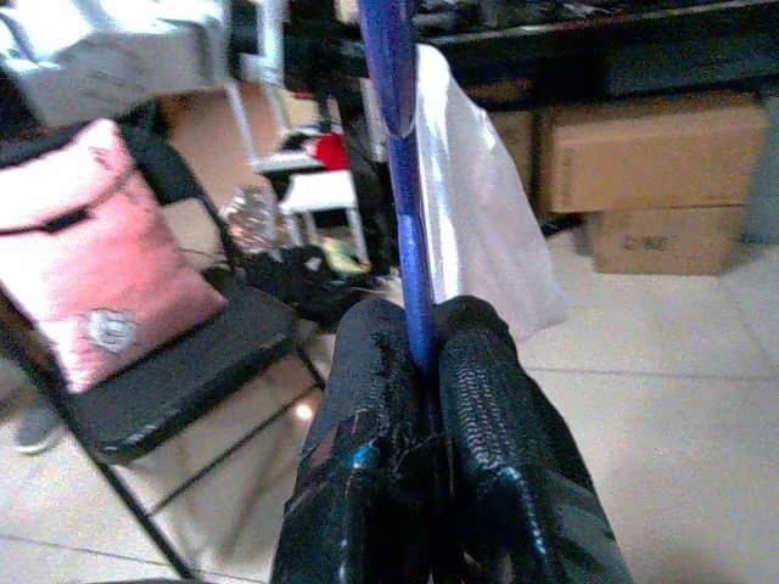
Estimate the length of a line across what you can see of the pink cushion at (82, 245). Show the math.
Actual size ≈ 35.9 cm
Edge pixels: (30, 161), (149, 351)
Size in pixels = sqrt((149 - 30)^2 + (351 - 161)^2) = 224 px
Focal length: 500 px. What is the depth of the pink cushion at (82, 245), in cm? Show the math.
Distance from the camera = focal length * actual size / size in pixels = 500 * 35.9 / 224 = 80.1 cm
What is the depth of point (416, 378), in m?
0.072
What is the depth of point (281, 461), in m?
1.089
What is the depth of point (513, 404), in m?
0.061
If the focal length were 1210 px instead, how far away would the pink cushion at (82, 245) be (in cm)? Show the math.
Distance from the camera = focal length * actual size / size in pixels = 1210 * 35.9 / 224 = 193.9 cm
